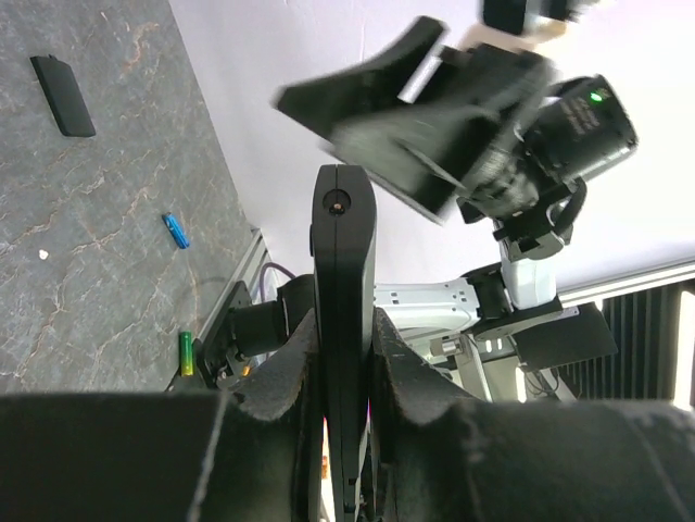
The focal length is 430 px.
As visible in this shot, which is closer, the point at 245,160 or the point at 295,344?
the point at 295,344

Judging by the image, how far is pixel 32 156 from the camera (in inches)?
11.07

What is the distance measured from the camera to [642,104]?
731 millimetres

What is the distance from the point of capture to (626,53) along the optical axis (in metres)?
0.696

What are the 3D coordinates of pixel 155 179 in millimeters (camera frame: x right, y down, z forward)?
(-209, -86, 446)

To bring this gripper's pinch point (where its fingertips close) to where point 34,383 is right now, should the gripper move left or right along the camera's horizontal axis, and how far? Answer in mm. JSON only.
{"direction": "left", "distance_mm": 181}

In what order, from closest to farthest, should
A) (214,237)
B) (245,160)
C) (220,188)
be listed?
(214,237), (220,188), (245,160)

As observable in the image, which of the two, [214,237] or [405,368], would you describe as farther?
[214,237]

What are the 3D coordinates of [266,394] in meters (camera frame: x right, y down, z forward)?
(-0.016, 0.024, 0.079)

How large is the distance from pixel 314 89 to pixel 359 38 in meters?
0.512

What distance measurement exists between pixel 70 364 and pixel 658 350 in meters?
3.571

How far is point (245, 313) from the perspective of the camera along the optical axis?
0.518m

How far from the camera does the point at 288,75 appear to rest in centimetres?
69.3

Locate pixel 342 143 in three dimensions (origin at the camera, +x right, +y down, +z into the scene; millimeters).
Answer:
(-5, -55, 196)

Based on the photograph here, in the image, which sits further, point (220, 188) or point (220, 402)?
point (220, 188)

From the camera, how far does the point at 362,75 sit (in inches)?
10.10

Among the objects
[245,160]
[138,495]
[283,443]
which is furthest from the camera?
[245,160]

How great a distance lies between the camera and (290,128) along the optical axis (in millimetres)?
726

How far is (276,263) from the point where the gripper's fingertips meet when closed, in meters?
0.709

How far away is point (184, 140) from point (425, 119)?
0.430 metres

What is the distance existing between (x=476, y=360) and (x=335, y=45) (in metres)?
0.806

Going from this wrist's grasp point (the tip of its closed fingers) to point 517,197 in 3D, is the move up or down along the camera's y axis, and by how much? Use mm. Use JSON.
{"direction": "up", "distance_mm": 67}

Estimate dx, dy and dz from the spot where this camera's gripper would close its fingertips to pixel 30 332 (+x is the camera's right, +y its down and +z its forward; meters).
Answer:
(-0.188, 0.022, 0.098)

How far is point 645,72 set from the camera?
70.9 cm

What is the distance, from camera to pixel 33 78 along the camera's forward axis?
0.300 meters

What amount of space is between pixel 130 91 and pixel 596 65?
0.703 metres

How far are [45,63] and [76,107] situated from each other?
0.035 metres
